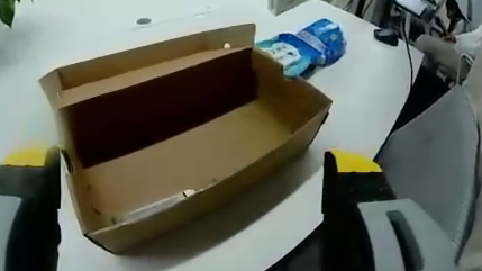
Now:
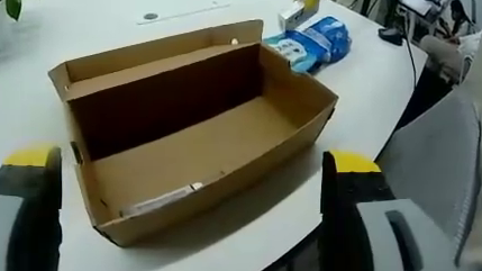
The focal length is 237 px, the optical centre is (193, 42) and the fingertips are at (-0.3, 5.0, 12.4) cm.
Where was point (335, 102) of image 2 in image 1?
[329, 106]
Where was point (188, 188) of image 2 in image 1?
[180, 195]
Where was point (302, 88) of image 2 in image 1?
[296, 92]
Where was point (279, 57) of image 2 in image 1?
[272, 61]
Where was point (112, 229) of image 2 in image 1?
[104, 237]
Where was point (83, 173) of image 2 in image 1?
[74, 181]
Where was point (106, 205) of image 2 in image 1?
[98, 212]
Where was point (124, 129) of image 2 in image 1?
[116, 136]
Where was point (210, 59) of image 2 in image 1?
[202, 64]
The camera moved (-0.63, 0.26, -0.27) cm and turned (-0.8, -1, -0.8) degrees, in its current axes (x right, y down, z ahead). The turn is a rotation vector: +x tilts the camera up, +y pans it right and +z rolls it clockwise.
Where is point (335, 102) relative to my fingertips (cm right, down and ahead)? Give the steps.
In image 1: (329, 106)
Lens distortion: too large to triangulate
Estimated depth: about 24.3 cm
Right of the camera: about 17.2 cm
Down from the camera: about 7.3 cm
From the fingertips = (right, down, depth) - fingertips = (17.2, 7.3, 24.3) - (-0.3, 5.0, 12.4) = (17.5, 2.3, 11.9) cm
Between the fingers? no
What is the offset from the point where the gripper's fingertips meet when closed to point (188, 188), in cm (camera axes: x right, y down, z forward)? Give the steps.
In image 1: (180, 195)
Lens distortion: too large to triangulate
Estimated depth: about 21.4 cm
Right of the camera: about -0.5 cm
Down from the camera: about 15.1 cm
From the fingertips = (right, down, depth) - fingertips = (-0.5, 15.1, 21.4) - (-0.3, 5.0, 12.4) = (-0.2, 10.1, 9.0) cm
Between the fingers? no
